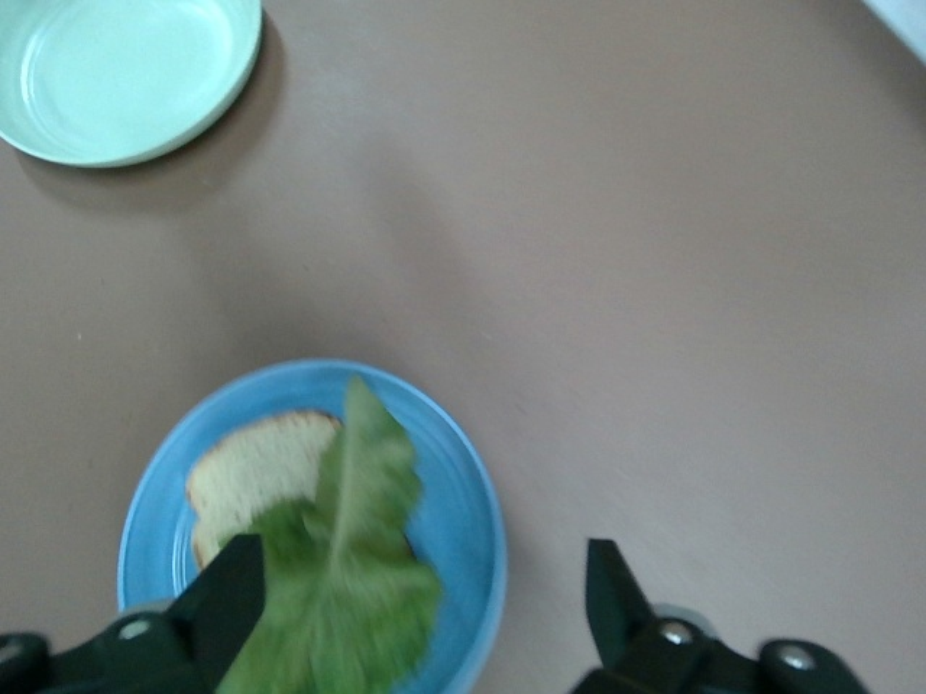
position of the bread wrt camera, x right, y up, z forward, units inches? (-4.2, -2.4, 11.5)
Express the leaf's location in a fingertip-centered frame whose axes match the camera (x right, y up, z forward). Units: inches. (-1.8, -2.8, 4.0)
